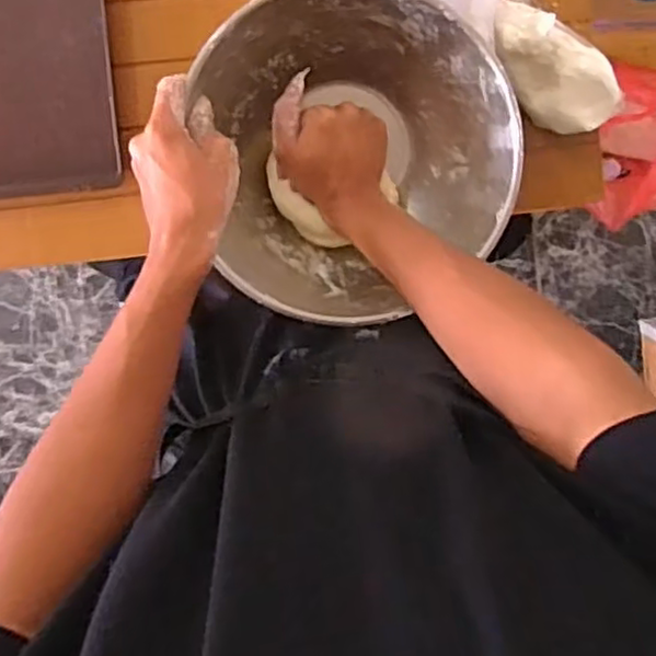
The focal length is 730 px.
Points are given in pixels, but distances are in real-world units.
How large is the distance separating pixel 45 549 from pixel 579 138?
50.7cm

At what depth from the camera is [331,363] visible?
569 millimetres

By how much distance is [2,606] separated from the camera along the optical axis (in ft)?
1.406

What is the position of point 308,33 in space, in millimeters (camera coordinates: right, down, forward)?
(-16, -247, 568)

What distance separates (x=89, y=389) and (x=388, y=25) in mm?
351

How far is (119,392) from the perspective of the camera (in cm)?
47.2

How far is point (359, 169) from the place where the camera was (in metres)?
0.565

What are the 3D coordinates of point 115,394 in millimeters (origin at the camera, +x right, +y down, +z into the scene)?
(-129, 34, 471)

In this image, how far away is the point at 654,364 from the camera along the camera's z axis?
1.356 meters

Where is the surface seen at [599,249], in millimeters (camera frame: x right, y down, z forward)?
(542, -169, 1441)

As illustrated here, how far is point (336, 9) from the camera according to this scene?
1.776ft

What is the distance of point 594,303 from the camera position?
1502 mm

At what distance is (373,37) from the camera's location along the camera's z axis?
570 millimetres

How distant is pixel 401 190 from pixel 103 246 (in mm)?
265

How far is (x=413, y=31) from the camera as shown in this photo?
0.551m
